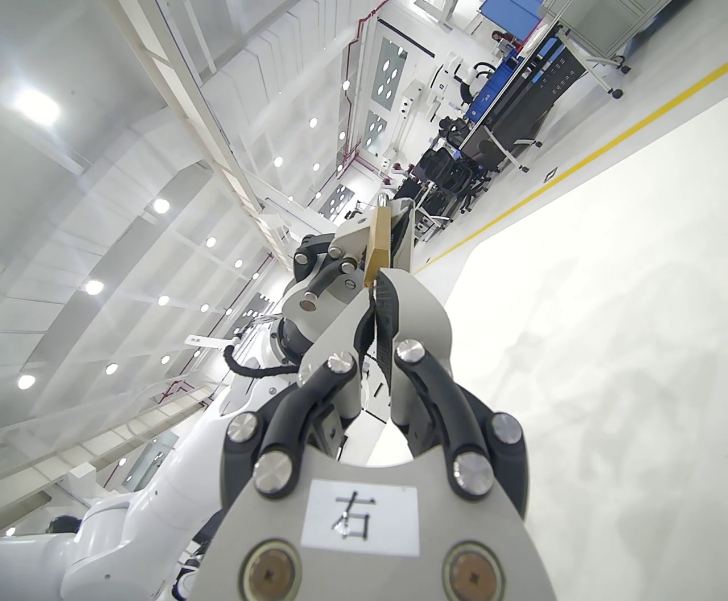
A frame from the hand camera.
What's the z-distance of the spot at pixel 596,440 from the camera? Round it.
17 centimeters
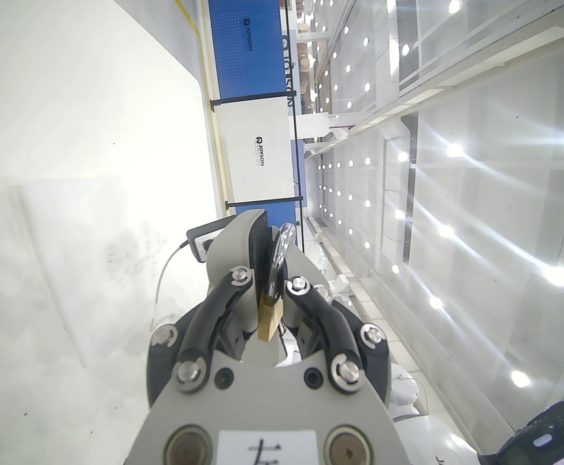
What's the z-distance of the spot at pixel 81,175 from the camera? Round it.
22 centimeters
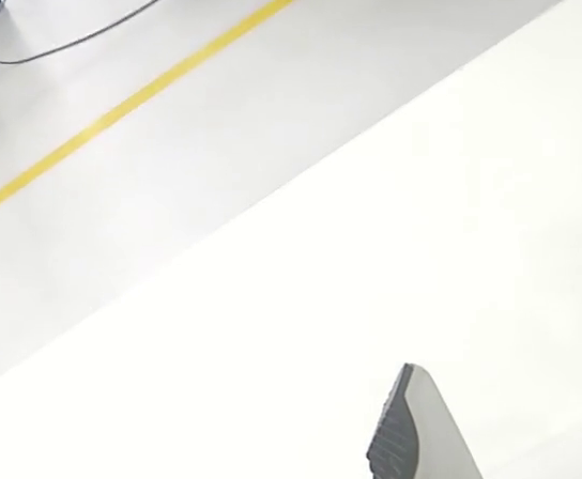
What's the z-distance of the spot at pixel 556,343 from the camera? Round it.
30 centimeters
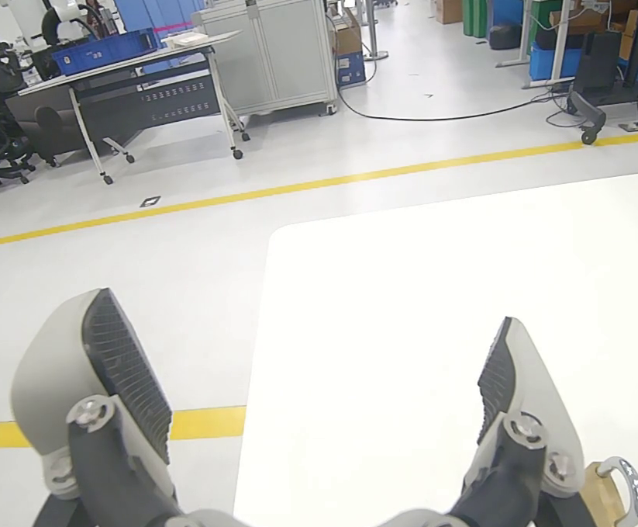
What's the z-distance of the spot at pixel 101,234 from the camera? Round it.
226 centimeters
